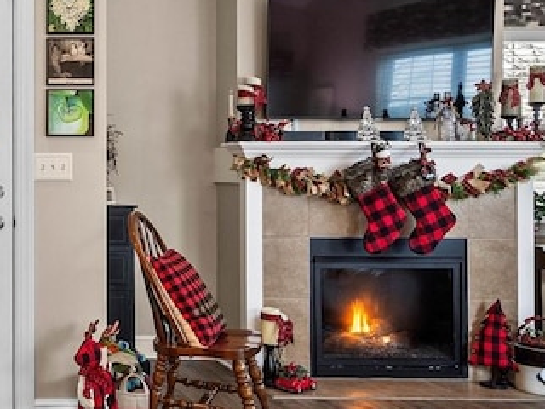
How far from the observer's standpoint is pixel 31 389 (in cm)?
351

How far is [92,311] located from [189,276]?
0.45 metres

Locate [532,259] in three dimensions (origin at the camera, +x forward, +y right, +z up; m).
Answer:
(4.79, 1.41, -0.30)

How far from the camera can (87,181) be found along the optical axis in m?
3.52

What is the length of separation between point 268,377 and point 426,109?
1.80m

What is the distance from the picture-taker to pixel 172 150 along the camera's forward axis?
5.34 m

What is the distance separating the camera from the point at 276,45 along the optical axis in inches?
191

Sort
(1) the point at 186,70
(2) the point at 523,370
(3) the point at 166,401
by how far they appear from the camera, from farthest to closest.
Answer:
(1) the point at 186,70, (2) the point at 523,370, (3) the point at 166,401

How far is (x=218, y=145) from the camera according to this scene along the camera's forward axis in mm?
5335

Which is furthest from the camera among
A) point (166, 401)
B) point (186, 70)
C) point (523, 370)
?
point (186, 70)

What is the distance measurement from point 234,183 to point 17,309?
1.75 meters

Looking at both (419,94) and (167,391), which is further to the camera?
(419,94)

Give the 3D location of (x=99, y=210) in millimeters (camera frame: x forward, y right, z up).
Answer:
(3539, -745, -27)

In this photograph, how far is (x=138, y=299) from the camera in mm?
5346

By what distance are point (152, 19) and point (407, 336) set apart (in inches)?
98.8

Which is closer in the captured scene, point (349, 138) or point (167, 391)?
point (167, 391)

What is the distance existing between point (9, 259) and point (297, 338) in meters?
1.76

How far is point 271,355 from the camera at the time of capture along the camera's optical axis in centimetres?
451

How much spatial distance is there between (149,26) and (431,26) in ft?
5.77

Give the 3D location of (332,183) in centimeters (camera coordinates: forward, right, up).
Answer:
(459, 32, 12)

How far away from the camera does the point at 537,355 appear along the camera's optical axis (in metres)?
4.47

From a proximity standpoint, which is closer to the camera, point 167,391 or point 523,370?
point 167,391

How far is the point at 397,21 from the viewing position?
4.92 m
